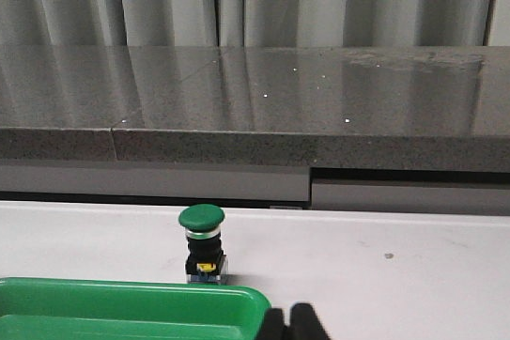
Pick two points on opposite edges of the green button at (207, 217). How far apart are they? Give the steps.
Actual size ≈ 3.7 cm
Edge pixels: (178, 217), (224, 217)
Apparent size = 224 − 178 = 46 px
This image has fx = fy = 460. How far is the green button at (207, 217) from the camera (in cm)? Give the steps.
Distance from the camera = focal length × actual size / apparent size = 460 × 3.7 / 46 = 37.0 cm
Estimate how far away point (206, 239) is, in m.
0.382
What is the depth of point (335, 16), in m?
1.113
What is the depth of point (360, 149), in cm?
50.1
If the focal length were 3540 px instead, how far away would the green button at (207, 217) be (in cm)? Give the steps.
Distance from the camera = focal length × actual size / apparent size = 3540 × 3.7 / 46 = 284.7 cm
